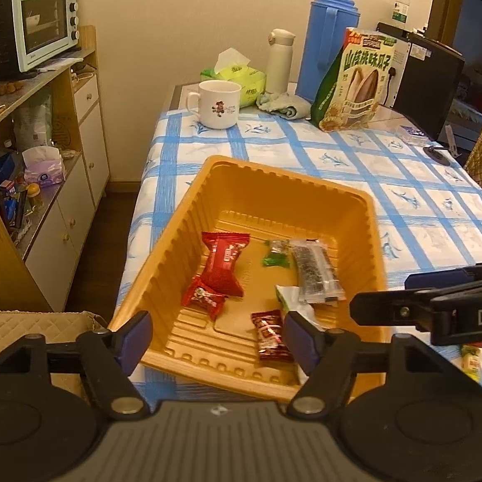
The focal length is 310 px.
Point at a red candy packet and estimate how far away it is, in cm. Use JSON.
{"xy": [225, 247], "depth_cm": 30.9}
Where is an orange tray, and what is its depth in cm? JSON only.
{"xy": [264, 202], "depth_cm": 38.5}
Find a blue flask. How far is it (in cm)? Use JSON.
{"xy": [333, 13], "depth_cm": 50.5}
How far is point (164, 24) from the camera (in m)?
1.02
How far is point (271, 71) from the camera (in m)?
0.74
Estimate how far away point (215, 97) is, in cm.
52.6
